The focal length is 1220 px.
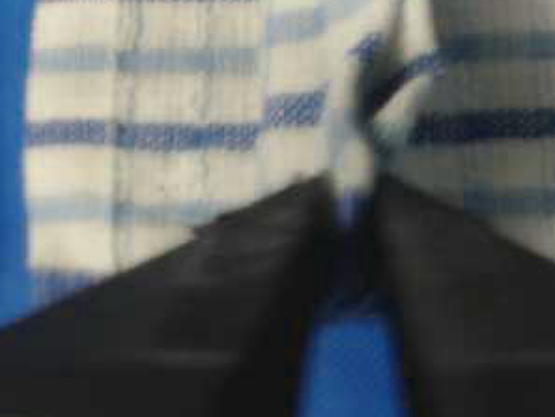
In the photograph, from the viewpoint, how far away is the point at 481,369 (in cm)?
9.1

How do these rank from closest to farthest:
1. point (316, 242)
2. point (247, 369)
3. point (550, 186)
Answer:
point (247, 369), point (316, 242), point (550, 186)

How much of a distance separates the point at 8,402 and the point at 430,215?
2.39 inches

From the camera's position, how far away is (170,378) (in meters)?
0.09

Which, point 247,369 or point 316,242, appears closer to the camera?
point 247,369

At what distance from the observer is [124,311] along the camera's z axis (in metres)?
0.10

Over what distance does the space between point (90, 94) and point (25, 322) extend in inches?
4.35

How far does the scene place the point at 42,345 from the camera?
92 millimetres

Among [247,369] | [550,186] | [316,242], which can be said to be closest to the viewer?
[247,369]

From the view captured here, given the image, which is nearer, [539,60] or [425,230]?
[425,230]

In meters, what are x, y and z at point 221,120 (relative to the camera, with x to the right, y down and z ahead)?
(-0.009, -0.014, 0.200)

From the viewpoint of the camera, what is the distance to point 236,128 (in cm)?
19.9

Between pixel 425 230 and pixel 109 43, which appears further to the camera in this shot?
pixel 109 43

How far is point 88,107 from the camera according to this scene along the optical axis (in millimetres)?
203

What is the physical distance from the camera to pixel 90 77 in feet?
0.67

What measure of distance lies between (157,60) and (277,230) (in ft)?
0.27

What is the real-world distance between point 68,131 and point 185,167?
21mm

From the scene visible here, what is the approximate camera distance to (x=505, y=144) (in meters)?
0.20

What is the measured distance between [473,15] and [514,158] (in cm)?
2.5

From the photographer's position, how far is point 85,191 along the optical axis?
0.659ft

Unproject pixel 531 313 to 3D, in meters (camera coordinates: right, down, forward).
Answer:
(0.021, 0.009, 0.098)

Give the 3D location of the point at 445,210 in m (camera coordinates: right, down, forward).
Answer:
(0.019, 0.000, 0.133)

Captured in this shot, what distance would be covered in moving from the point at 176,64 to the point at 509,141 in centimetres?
5.7
